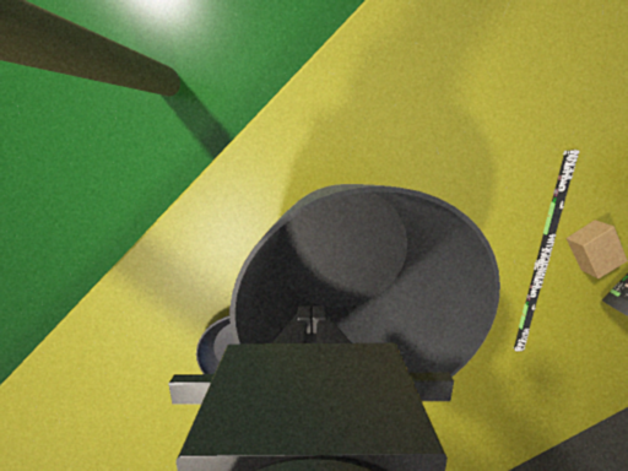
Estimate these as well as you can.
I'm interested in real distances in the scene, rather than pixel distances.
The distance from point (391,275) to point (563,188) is 213 mm.
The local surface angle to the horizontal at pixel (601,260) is 0 degrees.
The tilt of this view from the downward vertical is 22 degrees.
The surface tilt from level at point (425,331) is 79 degrees.
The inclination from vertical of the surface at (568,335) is 90 degrees.
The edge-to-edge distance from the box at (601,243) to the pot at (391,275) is 189 mm.
